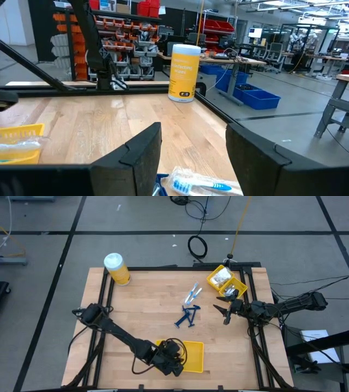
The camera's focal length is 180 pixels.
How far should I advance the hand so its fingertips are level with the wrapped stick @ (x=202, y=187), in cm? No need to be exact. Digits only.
14
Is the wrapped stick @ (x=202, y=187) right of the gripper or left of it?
right
